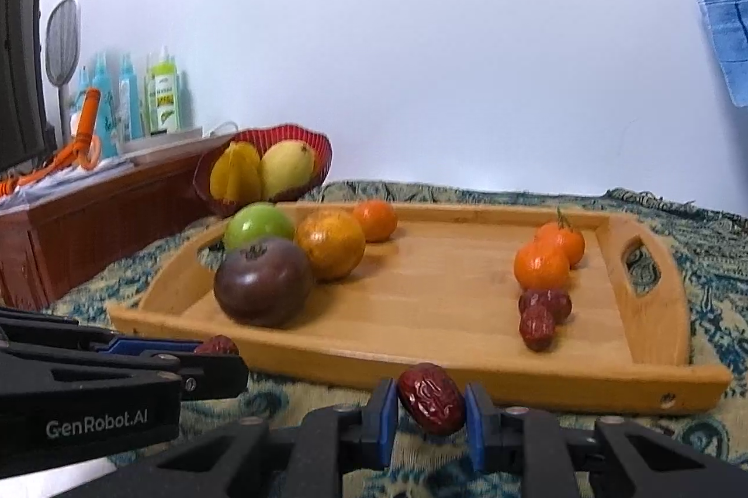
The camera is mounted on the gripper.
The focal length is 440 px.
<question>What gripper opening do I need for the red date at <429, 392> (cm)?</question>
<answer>about 1.7 centimeters</answer>
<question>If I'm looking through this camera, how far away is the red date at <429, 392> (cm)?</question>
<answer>about 13.6 centimeters</answer>
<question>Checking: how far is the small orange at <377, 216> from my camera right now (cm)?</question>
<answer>about 37.3 centimeters</answer>
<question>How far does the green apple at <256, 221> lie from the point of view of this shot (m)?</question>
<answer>about 0.307 meters</answer>
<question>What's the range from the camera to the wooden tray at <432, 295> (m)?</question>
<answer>about 0.290 meters</answer>
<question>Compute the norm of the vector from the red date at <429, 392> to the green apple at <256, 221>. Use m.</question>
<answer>about 0.231 meters</answer>
